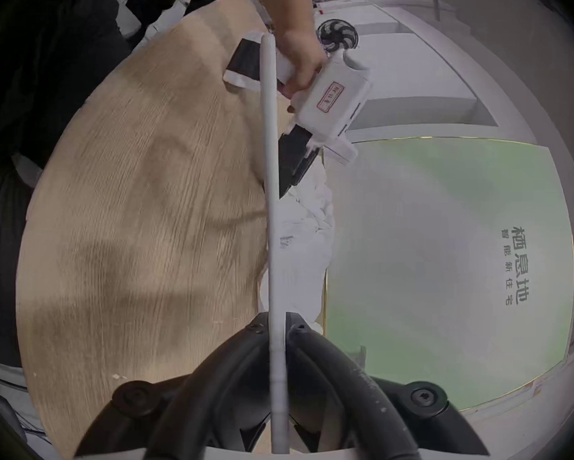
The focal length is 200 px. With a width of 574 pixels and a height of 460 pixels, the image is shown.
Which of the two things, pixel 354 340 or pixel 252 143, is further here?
pixel 354 340

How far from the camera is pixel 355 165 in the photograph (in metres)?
0.761

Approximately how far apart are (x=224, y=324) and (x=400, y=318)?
2.028 ft

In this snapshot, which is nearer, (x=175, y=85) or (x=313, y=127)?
(x=175, y=85)

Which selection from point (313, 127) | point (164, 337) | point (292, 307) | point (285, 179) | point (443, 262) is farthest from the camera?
point (443, 262)

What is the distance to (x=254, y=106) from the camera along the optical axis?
295 mm

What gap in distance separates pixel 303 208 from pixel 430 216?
1.718 ft

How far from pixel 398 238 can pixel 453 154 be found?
18.03 inches

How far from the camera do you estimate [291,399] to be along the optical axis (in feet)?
0.234

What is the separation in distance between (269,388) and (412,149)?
0.904 metres

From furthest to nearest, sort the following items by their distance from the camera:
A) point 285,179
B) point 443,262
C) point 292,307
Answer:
point 443,262
point 292,307
point 285,179

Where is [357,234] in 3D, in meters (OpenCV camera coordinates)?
(0.257, 0.017, 0.699)

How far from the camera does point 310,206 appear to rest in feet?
1.509

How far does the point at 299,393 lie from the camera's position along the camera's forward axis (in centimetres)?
6.9

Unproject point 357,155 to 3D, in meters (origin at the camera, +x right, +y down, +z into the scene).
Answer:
(0.298, -0.310, 0.766)

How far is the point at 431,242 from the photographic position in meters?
0.588

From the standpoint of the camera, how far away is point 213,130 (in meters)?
0.204

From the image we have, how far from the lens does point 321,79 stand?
0.175 meters

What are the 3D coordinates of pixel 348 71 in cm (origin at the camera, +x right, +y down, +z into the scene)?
(6.6, -16.8, 16.1)

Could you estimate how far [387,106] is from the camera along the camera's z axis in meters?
1.515

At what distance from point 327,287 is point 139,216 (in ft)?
2.172

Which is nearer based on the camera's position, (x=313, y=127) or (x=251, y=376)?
(x=251, y=376)

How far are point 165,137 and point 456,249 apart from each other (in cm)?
83.4
